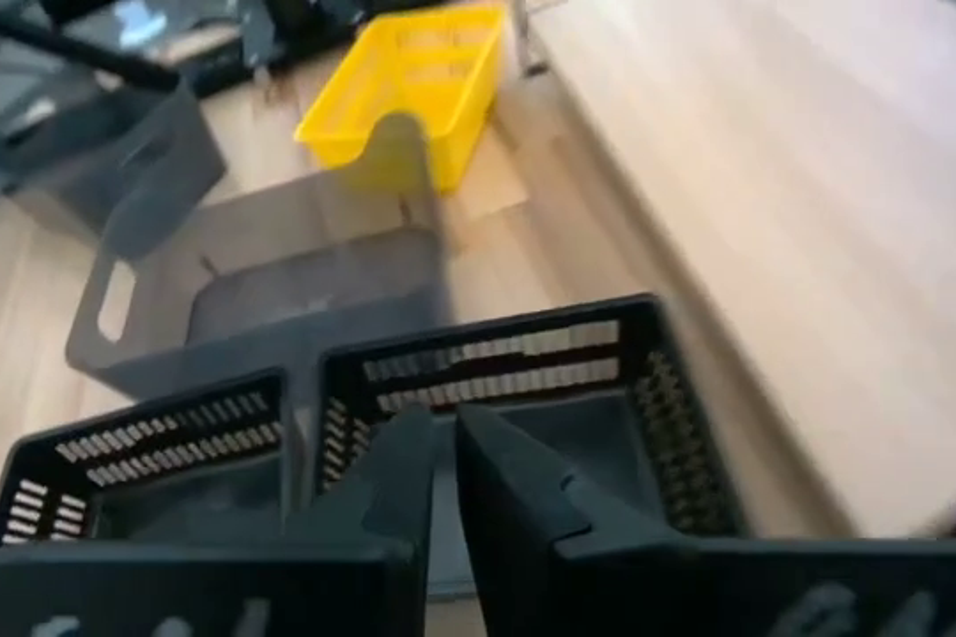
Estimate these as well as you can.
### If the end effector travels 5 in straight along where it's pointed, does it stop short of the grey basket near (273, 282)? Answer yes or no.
Yes

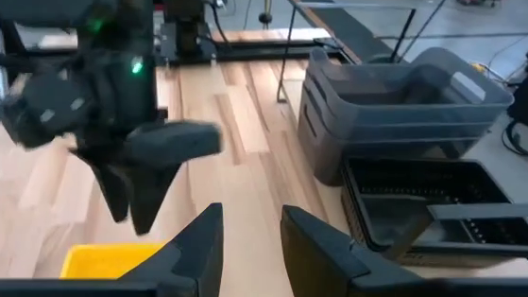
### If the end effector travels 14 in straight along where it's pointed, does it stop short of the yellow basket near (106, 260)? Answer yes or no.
No

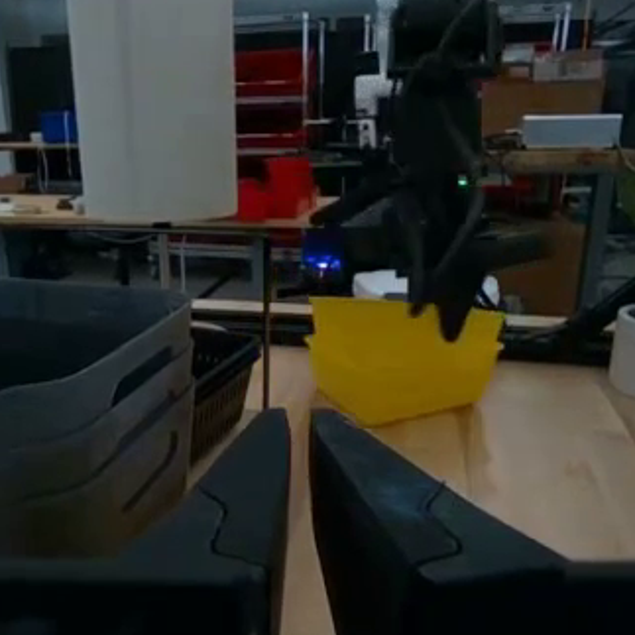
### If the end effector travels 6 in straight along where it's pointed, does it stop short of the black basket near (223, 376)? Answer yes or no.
Yes

